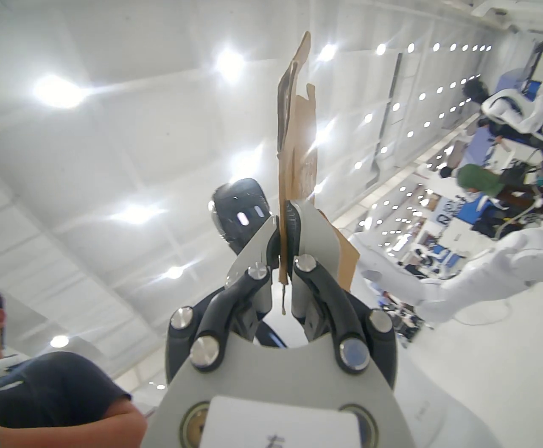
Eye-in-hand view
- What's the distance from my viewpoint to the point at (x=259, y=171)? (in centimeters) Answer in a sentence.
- The range from the camera to the point at (x=259, y=171) is 479.4 centimeters.
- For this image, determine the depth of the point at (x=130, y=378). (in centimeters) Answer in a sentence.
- The range from the camera to the point at (x=130, y=378) is 411.2 centimeters.
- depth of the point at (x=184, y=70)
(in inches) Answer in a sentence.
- Seen from the camera, the point at (x=184, y=70) lies at a depth of 120.9 inches.
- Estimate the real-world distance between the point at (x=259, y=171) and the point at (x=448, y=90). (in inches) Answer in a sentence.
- A string stretched from the point at (x=259, y=171) to the point at (x=448, y=90) would measure 277.8 inches.
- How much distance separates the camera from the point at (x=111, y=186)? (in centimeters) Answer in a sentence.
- From where the picture was taken, the point at (x=111, y=186) is about 308.6 centimeters away.
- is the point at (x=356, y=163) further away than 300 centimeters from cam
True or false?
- True
